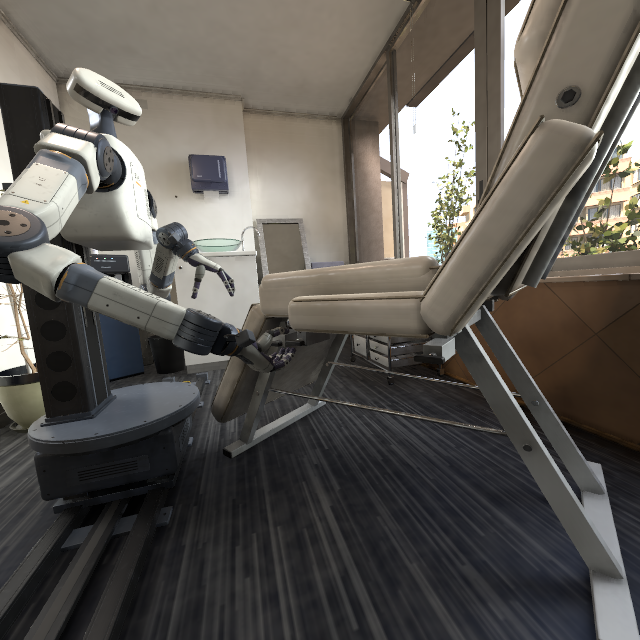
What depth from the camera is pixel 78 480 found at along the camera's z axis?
793 mm

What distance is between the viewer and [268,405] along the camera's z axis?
1530mm

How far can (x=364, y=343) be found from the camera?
2029 mm

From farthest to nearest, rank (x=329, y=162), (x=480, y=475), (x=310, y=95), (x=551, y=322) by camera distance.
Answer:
1. (x=329, y=162)
2. (x=310, y=95)
3. (x=551, y=322)
4. (x=480, y=475)

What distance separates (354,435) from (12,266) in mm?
1085

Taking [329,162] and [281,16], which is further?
[329,162]

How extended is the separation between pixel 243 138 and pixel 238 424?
2.586 meters

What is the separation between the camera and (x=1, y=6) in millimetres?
1729

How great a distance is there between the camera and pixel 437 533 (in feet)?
2.274

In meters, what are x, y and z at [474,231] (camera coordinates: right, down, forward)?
(0.209, -0.120, 0.397)

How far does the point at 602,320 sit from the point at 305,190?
8.984 ft

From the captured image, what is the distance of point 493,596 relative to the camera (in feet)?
1.802

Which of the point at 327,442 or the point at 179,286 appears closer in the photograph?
the point at 327,442

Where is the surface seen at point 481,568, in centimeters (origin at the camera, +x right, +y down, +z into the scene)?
(33.2, 51.1, 60.3)

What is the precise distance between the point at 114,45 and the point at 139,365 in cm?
228.4

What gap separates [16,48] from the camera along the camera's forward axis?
1888 millimetres

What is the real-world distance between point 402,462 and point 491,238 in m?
0.827

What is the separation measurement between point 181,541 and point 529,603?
745 mm

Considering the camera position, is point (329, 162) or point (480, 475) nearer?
point (480, 475)

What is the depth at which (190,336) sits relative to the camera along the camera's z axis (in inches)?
20.06

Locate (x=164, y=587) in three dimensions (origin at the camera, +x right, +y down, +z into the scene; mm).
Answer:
(-323, 555, 609)

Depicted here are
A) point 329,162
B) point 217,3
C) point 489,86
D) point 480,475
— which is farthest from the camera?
point 329,162

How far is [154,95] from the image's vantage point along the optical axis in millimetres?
2499
